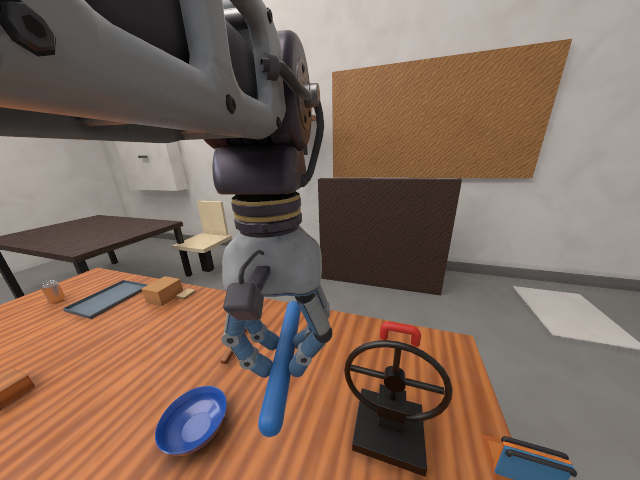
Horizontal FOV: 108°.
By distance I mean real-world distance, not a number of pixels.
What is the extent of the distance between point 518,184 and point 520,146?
1.344 feet

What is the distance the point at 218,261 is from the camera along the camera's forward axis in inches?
140.22

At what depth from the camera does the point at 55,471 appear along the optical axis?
59.0 cm

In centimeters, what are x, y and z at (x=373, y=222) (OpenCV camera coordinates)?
(58.2, -19.0, 251.9)

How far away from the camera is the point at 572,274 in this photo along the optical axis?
2676 mm

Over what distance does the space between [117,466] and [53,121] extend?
91.7 cm

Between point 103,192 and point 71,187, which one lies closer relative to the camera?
point 71,187

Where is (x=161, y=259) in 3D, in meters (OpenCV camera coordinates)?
(-2.528, 0.311, 3.693)

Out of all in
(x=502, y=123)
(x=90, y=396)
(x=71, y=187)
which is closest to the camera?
(x=90, y=396)

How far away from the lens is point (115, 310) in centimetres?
121.1

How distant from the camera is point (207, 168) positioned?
3780 mm

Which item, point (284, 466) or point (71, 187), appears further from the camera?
point (71, 187)

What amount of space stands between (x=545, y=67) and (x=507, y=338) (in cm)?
250.3

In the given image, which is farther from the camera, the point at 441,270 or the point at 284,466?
the point at 441,270

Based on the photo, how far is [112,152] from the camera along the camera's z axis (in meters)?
4.313

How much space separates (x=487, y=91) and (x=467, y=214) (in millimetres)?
1292

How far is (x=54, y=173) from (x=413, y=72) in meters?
5.444

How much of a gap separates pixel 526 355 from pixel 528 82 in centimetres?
248.2

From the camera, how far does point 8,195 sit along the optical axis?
329.0 cm

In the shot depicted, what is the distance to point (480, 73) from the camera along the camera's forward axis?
231.1 centimetres

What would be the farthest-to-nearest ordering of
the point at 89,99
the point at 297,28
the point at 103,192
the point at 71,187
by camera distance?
the point at 103,192, the point at 71,187, the point at 297,28, the point at 89,99

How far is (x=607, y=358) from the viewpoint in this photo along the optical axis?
5.755 ft

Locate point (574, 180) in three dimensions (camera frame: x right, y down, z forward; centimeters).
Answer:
(265.3, -62.0, 241.4)
